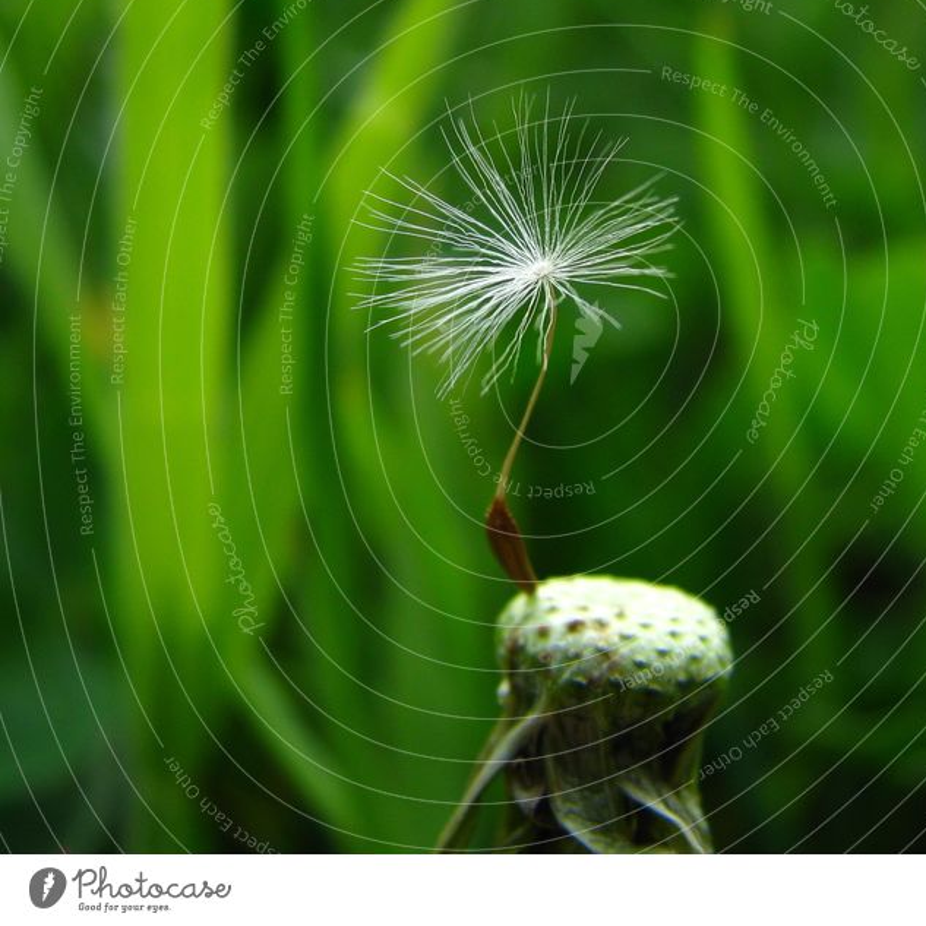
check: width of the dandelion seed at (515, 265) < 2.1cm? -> yep
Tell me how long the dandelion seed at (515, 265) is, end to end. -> 1.7cm
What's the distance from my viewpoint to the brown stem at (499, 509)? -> 5.9cm
